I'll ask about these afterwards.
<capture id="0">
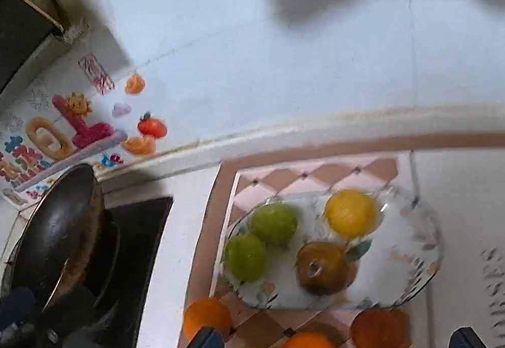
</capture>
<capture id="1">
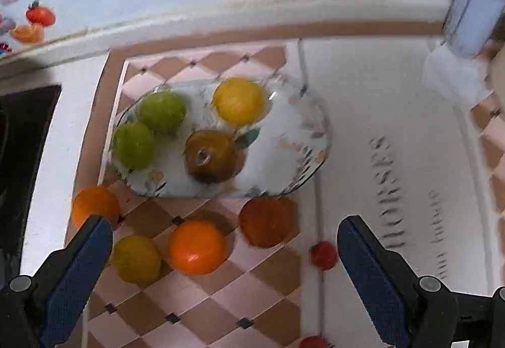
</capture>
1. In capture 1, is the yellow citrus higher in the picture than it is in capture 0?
yes
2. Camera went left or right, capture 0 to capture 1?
right
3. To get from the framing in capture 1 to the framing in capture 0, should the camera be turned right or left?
left
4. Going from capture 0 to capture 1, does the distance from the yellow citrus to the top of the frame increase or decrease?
decrease
